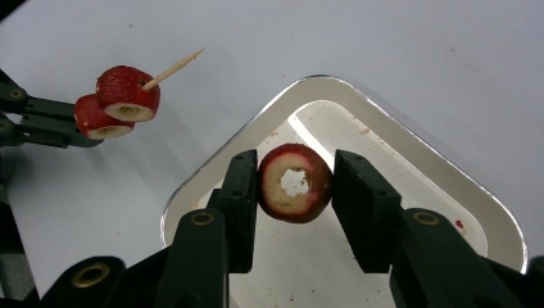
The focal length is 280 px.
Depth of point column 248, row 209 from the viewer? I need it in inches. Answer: It's 2.8 inches away.
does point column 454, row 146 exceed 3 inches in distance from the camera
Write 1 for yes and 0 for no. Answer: 1
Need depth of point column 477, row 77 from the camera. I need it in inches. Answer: Maybe 6.6 inches.
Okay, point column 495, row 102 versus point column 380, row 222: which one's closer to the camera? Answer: Point column 380, row 222, it seems.
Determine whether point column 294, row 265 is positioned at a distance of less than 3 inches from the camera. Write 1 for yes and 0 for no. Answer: 0
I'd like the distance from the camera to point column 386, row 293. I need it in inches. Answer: The camera is 5.7 inches from point column 386, row 293.
